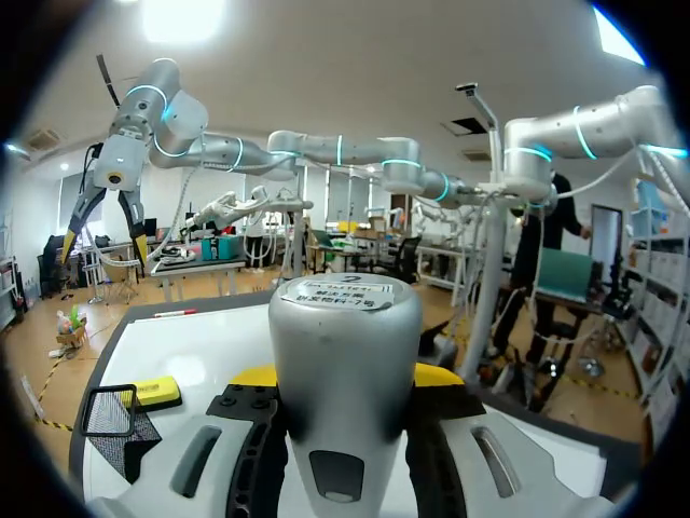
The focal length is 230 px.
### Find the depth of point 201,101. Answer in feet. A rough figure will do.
6

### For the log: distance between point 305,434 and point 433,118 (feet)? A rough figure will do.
12

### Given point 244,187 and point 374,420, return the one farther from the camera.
point 244,187

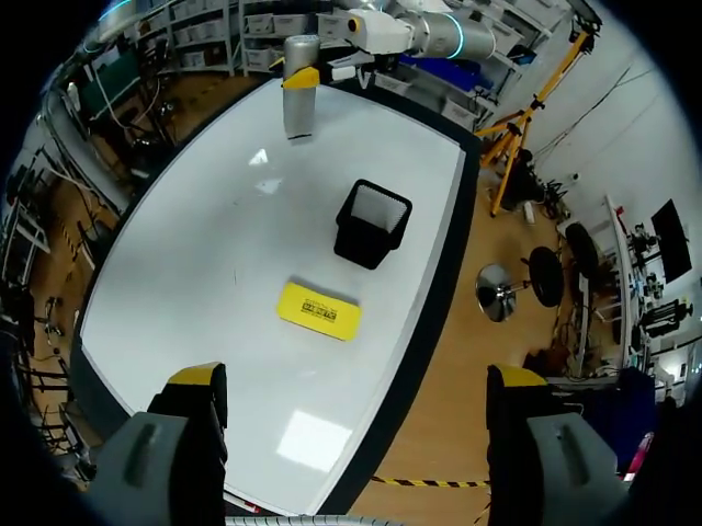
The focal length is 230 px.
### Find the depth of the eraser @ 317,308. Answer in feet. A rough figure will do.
1

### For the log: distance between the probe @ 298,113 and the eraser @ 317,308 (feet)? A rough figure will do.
1

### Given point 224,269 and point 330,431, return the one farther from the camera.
point 224,269

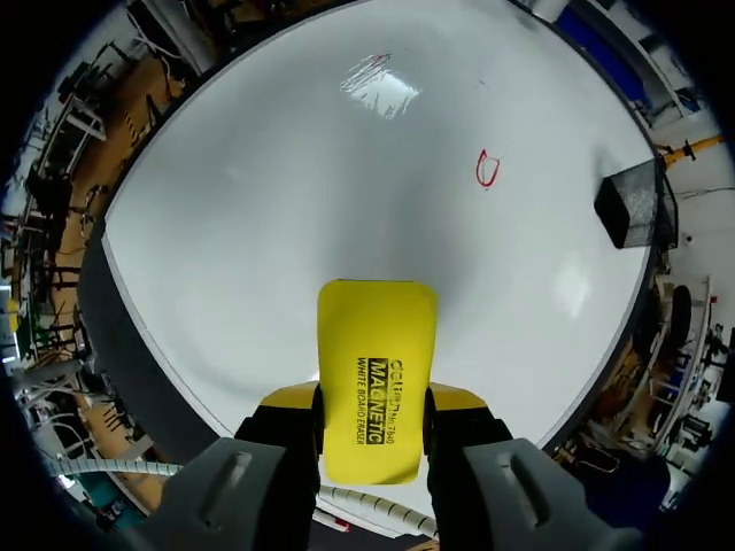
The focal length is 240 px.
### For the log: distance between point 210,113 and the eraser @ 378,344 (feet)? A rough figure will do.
1

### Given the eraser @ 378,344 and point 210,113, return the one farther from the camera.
point 210,113

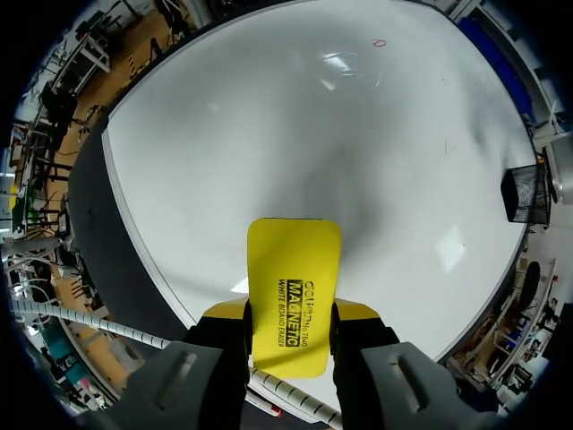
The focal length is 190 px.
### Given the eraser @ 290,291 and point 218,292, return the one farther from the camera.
point 218,292

